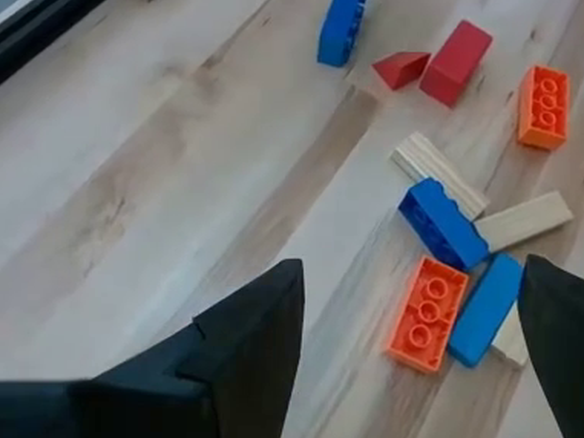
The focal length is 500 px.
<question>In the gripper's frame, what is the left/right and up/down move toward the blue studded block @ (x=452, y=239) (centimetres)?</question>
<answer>4.7 centimetres to the right and 7.9 centimetres down</answer>
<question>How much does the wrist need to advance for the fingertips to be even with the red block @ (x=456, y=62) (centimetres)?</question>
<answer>30.0 centimetres</answer>
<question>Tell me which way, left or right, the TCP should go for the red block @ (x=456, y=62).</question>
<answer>Right</answer>
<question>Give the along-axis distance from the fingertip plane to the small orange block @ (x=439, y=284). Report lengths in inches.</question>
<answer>7.3 inches</answer>
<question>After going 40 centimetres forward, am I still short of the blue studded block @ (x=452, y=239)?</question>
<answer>Nope</answer>
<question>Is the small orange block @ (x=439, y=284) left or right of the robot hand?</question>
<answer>Right</answer>
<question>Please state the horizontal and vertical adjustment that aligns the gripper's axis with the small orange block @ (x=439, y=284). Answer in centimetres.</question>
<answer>3.8 centimetres to the right and 10.6 centimetres down</answer>
